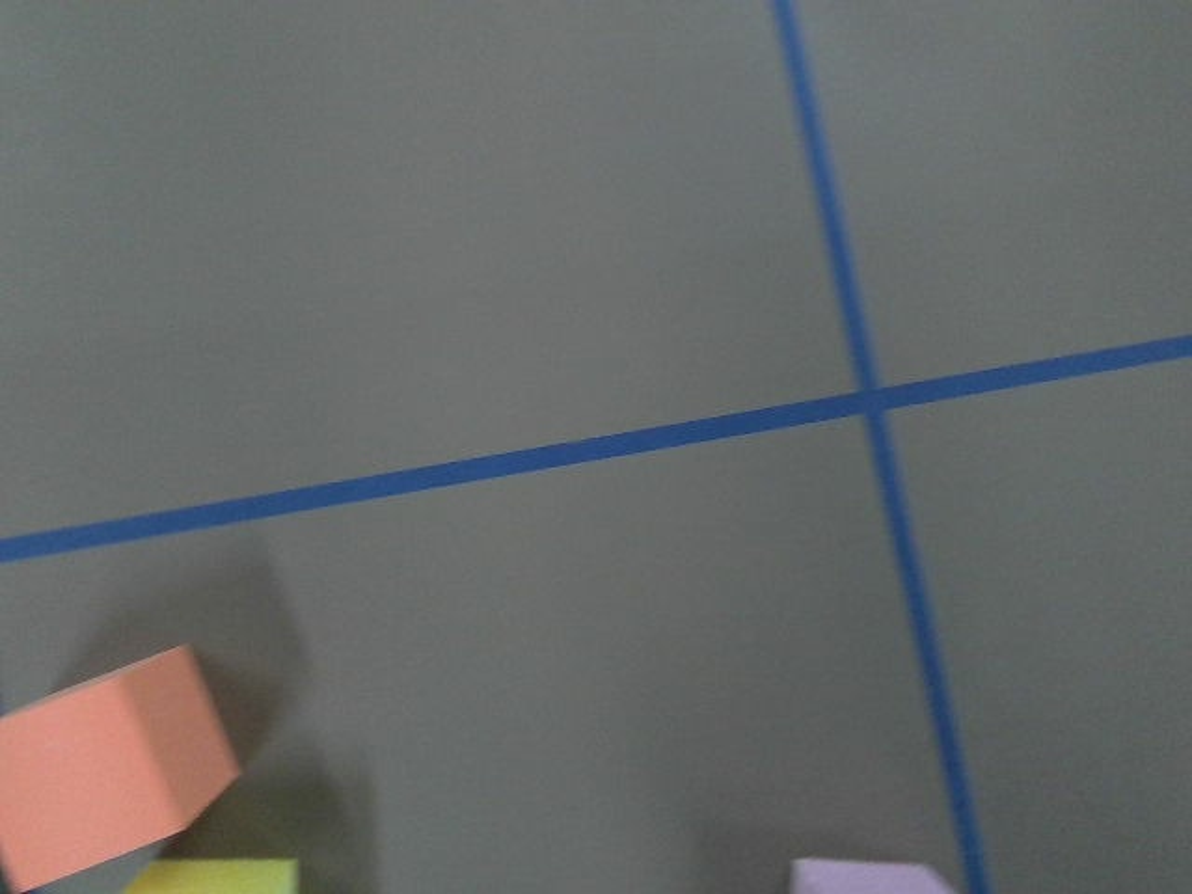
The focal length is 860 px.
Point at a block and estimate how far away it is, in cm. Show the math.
Pixel: (114, 762)
Endpoints: (71, 689), (133, 849)
Size in pixels = sqrt((133 - 71)^2 + (849 - 689)^2) = 172 px
True size: about 6.1 cm
Depth = focal length * true size / size in pixels = 860 * 6.1 / 172 = 30.5 cm
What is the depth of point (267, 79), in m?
0.372
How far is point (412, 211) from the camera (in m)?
0.375
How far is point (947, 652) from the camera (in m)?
0.386
